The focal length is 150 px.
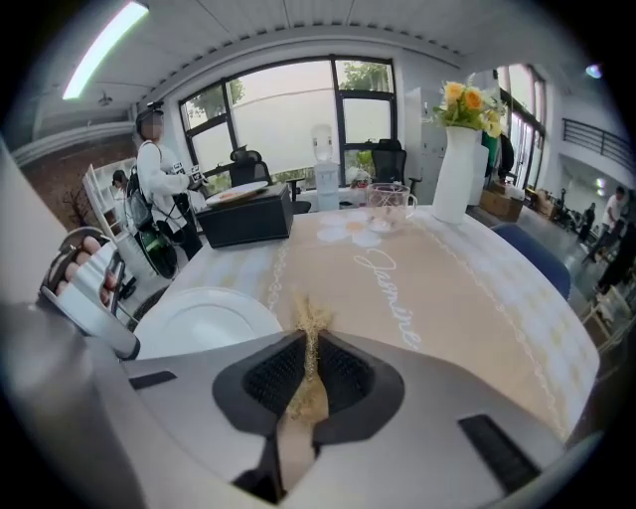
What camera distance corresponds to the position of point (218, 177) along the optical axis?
7.346ft

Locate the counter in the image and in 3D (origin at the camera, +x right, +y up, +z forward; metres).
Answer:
[448, 289], at (0.185, -0.044, 0.163)

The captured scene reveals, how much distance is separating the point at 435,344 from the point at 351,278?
0.428 feet

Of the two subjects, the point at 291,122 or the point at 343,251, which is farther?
the point at 291,122

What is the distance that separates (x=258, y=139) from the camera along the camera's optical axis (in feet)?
6.406

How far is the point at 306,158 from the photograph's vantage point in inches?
85.43

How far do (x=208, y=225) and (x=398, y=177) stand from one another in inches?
96.02

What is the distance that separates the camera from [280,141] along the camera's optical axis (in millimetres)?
1995

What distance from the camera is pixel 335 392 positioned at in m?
0.082

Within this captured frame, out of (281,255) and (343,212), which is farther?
(343,212)

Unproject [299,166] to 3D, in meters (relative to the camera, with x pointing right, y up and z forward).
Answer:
(-0.232, 1.506, 2.246)

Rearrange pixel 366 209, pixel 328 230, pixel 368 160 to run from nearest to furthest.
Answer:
pixel 328 230 < pixel 366 209 < pixel 368 160

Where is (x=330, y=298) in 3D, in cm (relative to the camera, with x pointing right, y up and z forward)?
(2.1, -5.1, 18.5)

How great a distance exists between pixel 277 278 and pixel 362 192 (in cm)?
226.2

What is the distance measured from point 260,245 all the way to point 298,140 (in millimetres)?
2477

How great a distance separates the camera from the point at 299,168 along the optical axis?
2264 millimetres

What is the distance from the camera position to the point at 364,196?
82.92 inches

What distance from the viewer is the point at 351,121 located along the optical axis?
183.7cm
